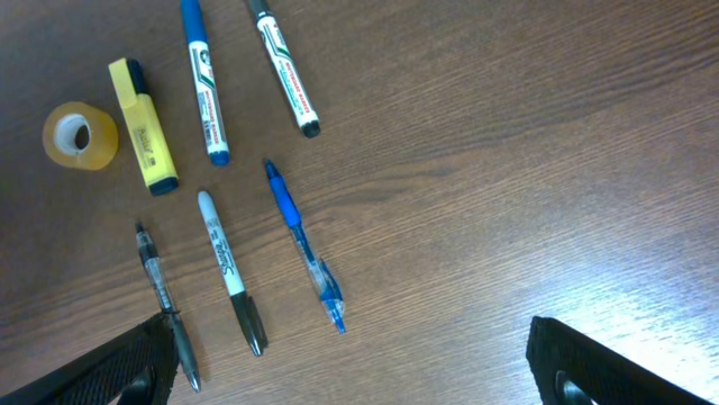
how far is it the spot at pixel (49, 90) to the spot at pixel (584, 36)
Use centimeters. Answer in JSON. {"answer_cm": 45.2}
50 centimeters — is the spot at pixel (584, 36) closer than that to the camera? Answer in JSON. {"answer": true}
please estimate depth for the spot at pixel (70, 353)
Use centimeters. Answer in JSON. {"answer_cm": 31.0}
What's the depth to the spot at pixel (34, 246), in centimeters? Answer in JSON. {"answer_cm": 32.1}
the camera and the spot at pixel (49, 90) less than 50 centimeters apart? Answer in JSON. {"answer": true}
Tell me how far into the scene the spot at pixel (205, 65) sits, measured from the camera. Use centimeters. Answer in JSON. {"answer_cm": 29.3}
